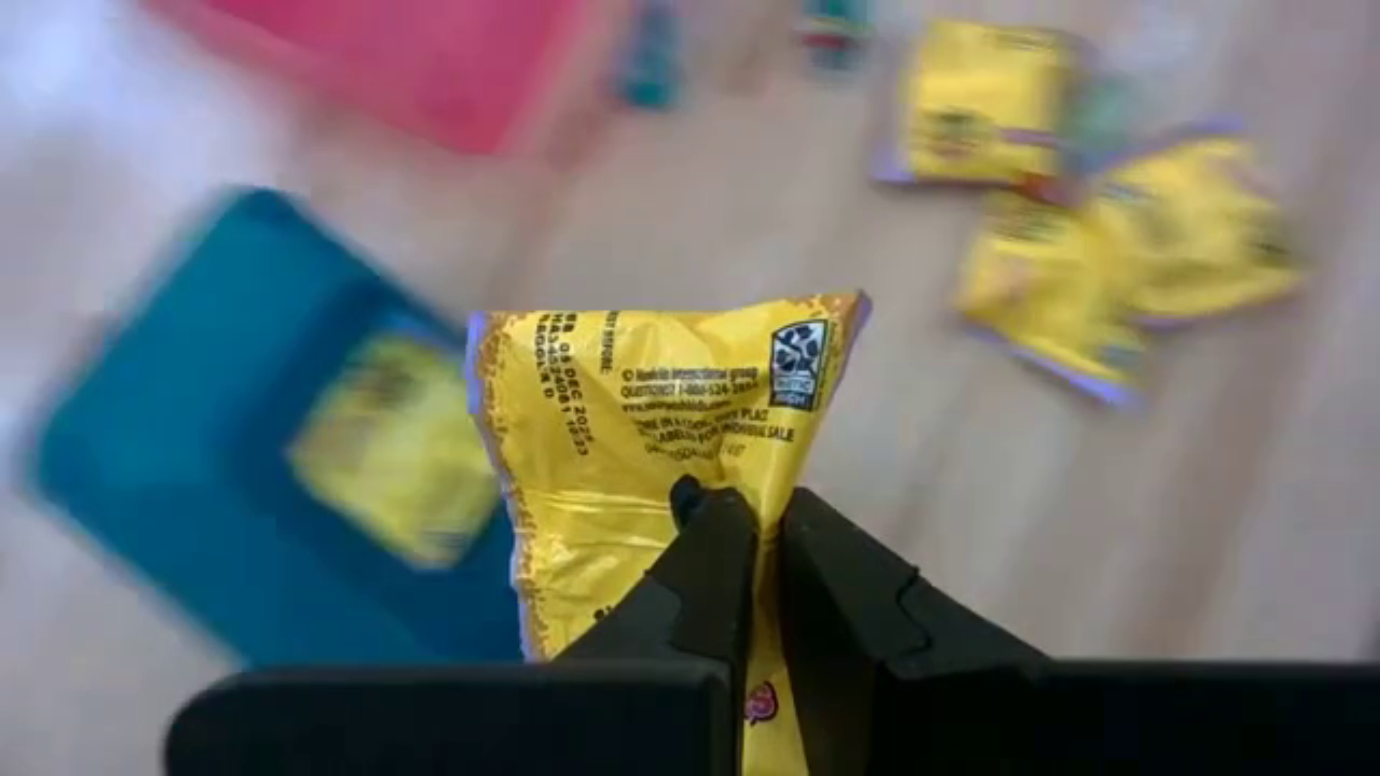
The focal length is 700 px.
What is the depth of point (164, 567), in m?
0.241
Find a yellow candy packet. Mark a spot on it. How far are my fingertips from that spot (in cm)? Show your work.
Where the fingertips would meet: at (760, 517), depth ≈ 11.0 cm
Yellow candy packet: at (984, 82), depth ≈ 27.9 cm
Ahead = object depth − fingertip depth = 27.9 − 11.0 = 16.9 cm
Right of the fingertips ≈ 10.6 cm
Down from the fingertips ≈ -14.5 cm
Total distance = √(ahead² + right² + down²) = √(16.9² + 10.6² + (-14.5)²) = 24.7 cm
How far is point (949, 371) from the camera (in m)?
0.284
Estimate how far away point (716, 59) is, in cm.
30.2
